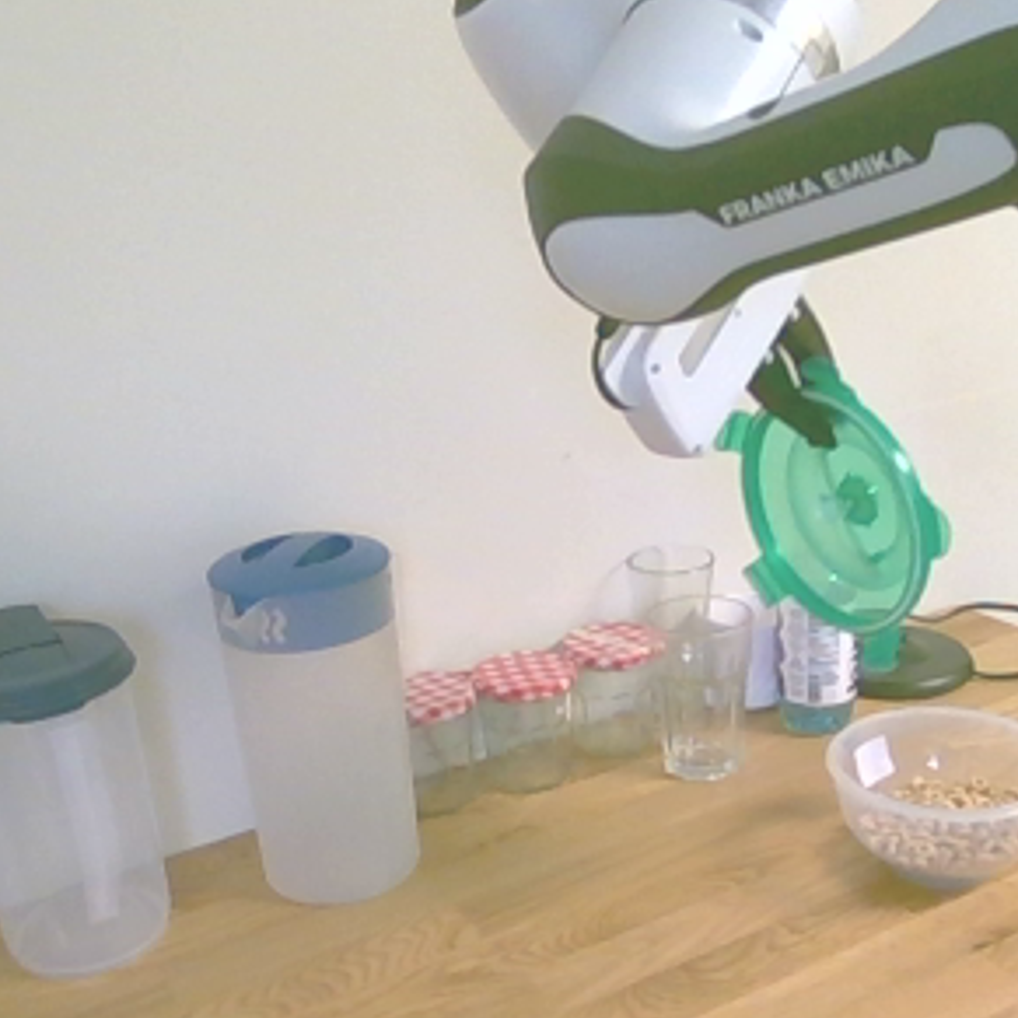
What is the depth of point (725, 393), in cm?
75.8
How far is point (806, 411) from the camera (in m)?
0.817
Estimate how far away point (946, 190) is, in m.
0.473
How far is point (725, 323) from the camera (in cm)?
74.5
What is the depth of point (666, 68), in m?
0.553
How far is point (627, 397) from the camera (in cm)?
73.2
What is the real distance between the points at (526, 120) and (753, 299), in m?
0.171
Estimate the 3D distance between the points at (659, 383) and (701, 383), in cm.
3.2
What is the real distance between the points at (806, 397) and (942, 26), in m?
0.372
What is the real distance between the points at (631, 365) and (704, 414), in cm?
5.9
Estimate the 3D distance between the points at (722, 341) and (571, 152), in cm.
21.6
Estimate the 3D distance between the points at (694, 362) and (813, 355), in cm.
10.7
